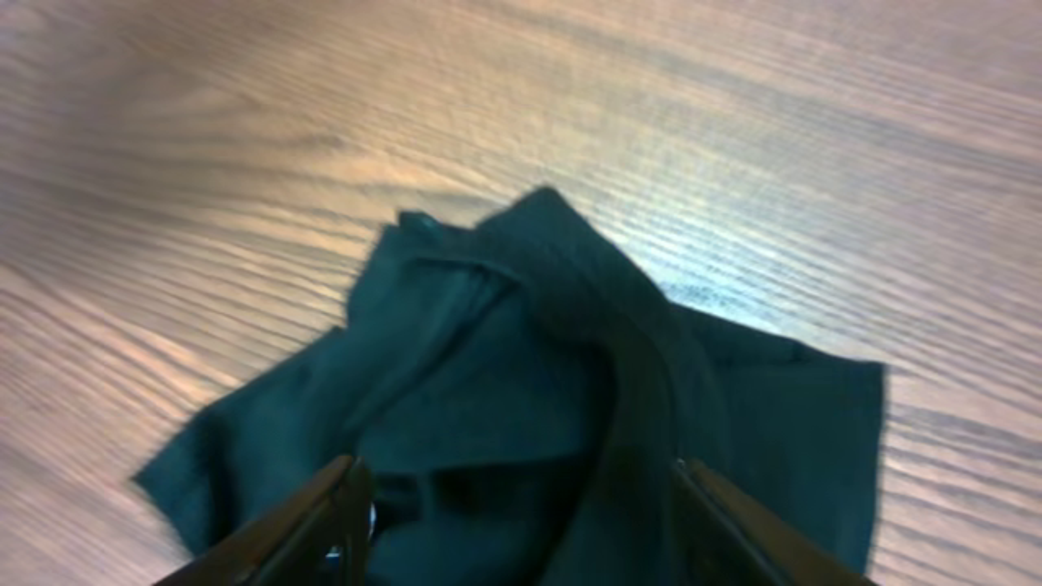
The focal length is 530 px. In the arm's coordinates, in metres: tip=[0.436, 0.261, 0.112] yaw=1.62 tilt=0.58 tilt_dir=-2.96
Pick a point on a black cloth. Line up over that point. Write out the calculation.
Black cloth: at (518, 383)
Going straight down, the gripper lands at: (538, 430)
Error right in the image: about -0.007 m
Error up in the image: about 0.016 m
Image right, in the arm's axes = (cos(yaw), sin(yaw)) = (cos(1.62), sin(1.62)) = (-0.049, 0.999)
Image up, in the arm's axes = (-sin(yaw), cos(yaw)) = (-0.999, -0.049)
Move = error right * image right + error up * image up = -0.007 * (-0.049, 0.999) + 0.016 * (-0.999, -0.049) = (-0.016, -0.008) m
Target = tip + move = (0.436, 0.261) + (-0.016, -0.008) = (0.420, 0.253) m
Distance to move = sqrt((-0.016)^2 + (-0.008)^2) = 0.018 m
Lined up before moving (within 0.02 m)? 0.018 < 0.02, so yes
